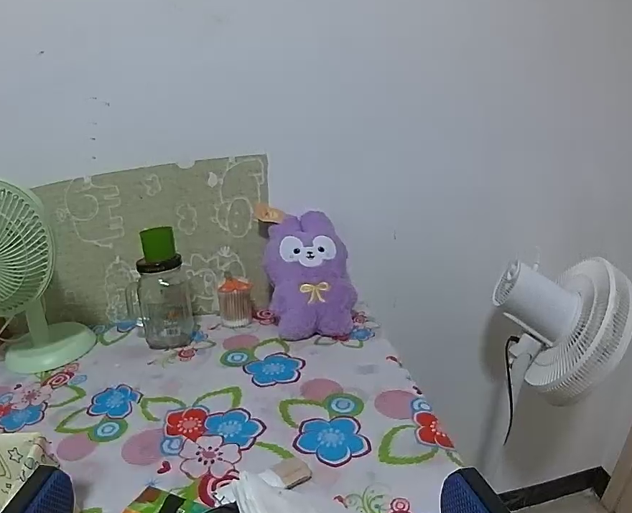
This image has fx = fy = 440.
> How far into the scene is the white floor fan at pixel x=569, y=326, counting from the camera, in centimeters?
69.7 cm.
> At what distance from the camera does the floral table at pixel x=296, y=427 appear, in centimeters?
45.7 cm.
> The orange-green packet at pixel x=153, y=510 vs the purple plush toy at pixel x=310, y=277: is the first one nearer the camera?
Yes.
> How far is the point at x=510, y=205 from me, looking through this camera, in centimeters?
85.0 cm.
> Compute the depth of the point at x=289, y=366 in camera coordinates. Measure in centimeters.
59.5 cm.
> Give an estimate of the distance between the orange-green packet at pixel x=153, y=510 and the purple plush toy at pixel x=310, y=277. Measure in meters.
0.441 m.
